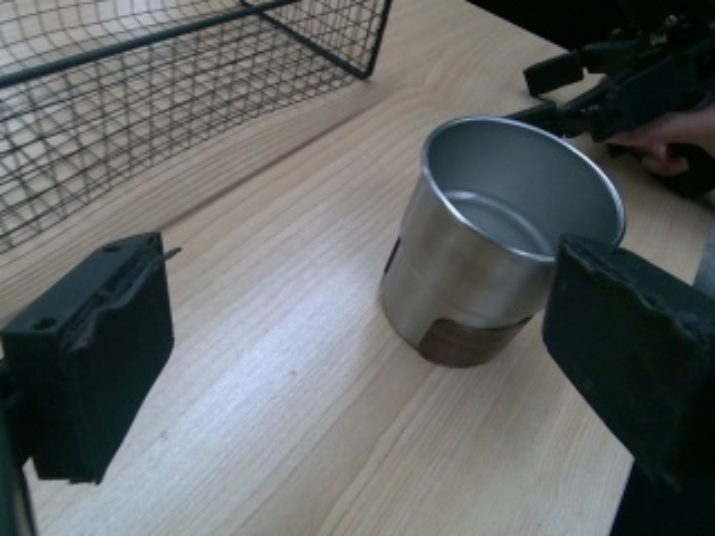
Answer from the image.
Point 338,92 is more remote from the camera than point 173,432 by seventeen centimetres.
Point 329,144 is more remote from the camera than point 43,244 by nine centimetres.
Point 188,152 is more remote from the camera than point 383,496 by nine centimetres.
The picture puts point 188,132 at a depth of twenty-nine centimetres.
